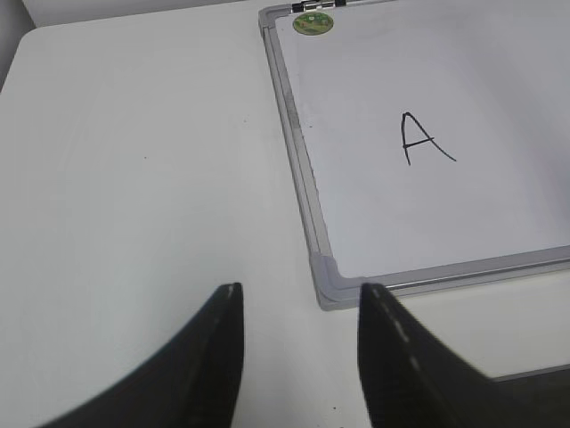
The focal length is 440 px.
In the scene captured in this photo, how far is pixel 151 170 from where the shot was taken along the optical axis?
0.47m

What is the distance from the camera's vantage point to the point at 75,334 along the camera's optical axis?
36.4 centimetres

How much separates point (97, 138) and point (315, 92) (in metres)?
0.26

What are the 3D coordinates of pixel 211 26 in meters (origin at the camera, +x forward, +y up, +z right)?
(0.624, 0.245, -0.104)

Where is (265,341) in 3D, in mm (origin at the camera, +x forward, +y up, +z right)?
(352, -114, -15)

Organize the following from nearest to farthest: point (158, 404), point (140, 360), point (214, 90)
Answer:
point (158, 404), point (140, 360), point (214, 90)

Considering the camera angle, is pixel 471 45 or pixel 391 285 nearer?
pixel 391 285

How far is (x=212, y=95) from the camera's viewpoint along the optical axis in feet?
1.75

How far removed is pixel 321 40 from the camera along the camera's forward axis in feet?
1.91

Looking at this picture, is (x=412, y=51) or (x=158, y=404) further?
(x=412, y=51)

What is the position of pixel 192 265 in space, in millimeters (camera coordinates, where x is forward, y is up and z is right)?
(397, -59, -84)

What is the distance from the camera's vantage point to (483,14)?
1.952 ft

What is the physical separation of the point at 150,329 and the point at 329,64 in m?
0.37

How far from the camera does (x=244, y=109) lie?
1.696 ft

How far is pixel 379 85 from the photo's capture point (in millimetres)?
522

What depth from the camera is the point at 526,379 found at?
323mm

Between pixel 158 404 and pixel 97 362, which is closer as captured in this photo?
pixel 158 404

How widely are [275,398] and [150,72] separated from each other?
428 millimetres

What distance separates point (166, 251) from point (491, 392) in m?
0.37

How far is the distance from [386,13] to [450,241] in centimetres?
36.6

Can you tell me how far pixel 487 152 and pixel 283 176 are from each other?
20.9cm

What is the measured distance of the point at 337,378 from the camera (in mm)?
333

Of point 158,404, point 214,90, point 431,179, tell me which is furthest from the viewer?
point 214,90
